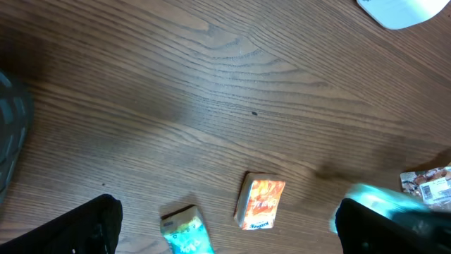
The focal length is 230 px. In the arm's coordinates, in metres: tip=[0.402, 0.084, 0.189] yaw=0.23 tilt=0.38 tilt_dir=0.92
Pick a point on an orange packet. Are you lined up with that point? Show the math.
Orange packet: at (262, 189)
Spot straight below the gripper: (178, 121)
Error right in the image ~ 0.104 m
Error up in the image ~ -0.091 m
Image right, in the arm's axes = (cos(yaw), sin(yaw)) = (cos(0.23), sin(0.23)) = (0.974, 0.228)
Image up, in the arm's axes = (-sin(yaw), cos(yaw)) = (-0.228, 0.974)
Move = error right * image right + error up * image up = 0.104 * (0.974, 0.228) + (-0.091) * (-0.228, 0.974) = (0.122, -0.065) m
Target = tip + move = (0.402, 0.084) + (0.122, -0.065) = (0.524, 0.019) m
Distance to move = sqrt(0.122**2 + (-0.065)**2) = 0.138 m
Lined up (within 0.02 m)? 0.138 >= 0.02, so no
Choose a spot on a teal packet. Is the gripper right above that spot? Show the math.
Teal packet: at (184, 230)
Spot straight below the gripper: (178, 121)
Error right in the image ~ -0.001 m
Error up in the image ~ -0.130 m
Image right, in the arm's axes = (cos(yaw), sin(yaw)) = (cos(0.23), sin(0.23)) = (0.974, 0.228)
Image up, in the arm's axes = (-sin(yaw), cos(yaw)) = (-0.228, 0.974)
Move = error right * image right + error up * image up = -0.001 * (0.974, 0.228) + (-0.130) * (-0.228, 0.974) = (0.029, -0.127) m
Target = tip + move = (0.402, 0.084) + (0.029, -0.127) = (0.431, -0.043) m
Distance to move = sqrt(0.029**2 + (-0.127)**2) = 0.130 m
Lined up (within 0.02 m)? 0.130 >= 0.02, so no
